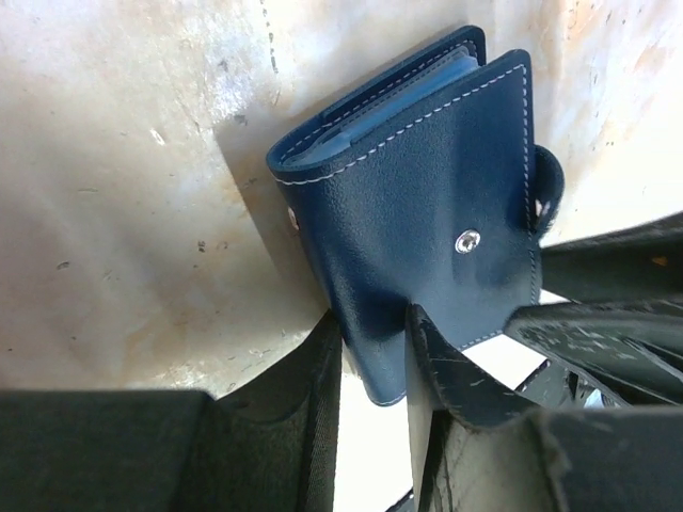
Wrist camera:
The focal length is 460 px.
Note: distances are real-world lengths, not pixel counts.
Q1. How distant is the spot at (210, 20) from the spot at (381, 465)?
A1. 19.8 cm

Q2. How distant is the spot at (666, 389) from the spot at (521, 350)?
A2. 13.4 cm

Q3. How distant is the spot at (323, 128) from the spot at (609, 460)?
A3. 9.9 cm

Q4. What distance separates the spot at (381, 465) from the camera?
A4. 21.8 cm

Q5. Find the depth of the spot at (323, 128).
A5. 11.5 cm

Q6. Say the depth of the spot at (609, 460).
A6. 3.0 cm

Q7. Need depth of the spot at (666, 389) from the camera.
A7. 12.8 cm

